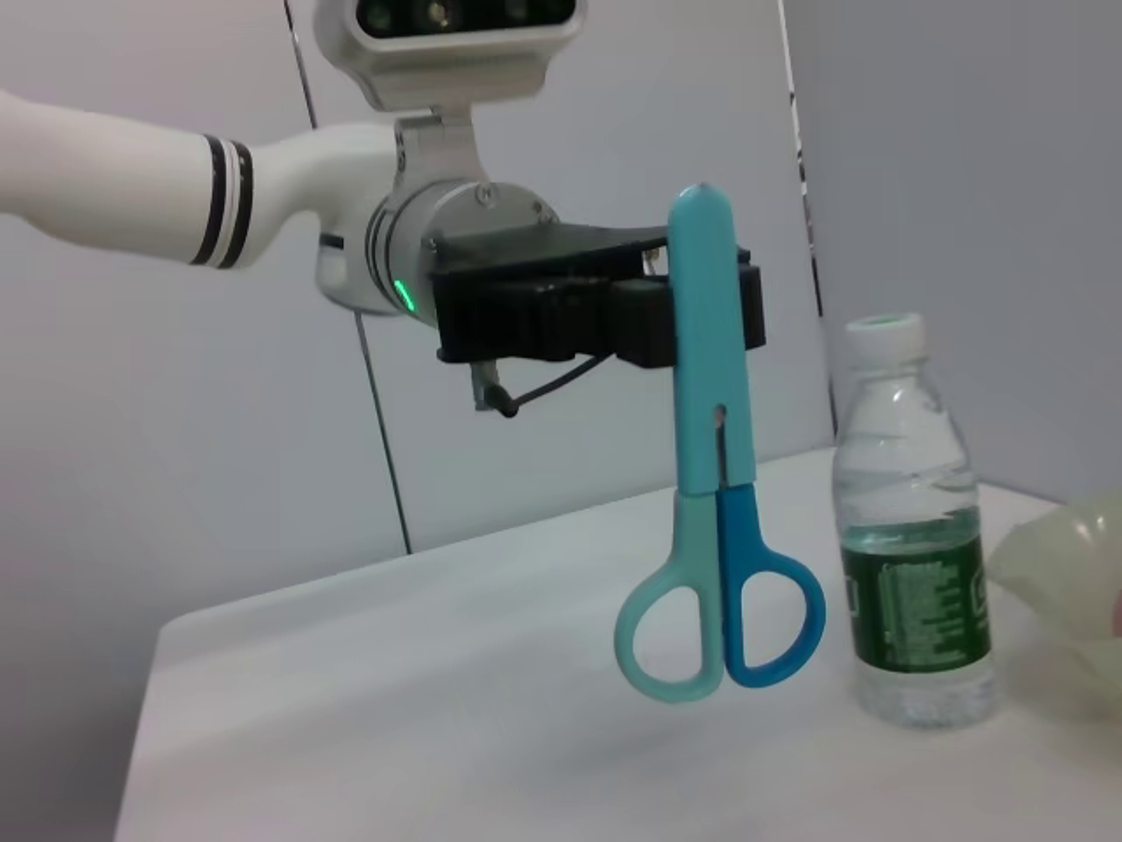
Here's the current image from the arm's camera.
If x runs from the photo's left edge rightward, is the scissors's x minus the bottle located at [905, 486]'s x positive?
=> no
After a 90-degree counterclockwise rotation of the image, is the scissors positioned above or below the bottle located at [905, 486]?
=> below
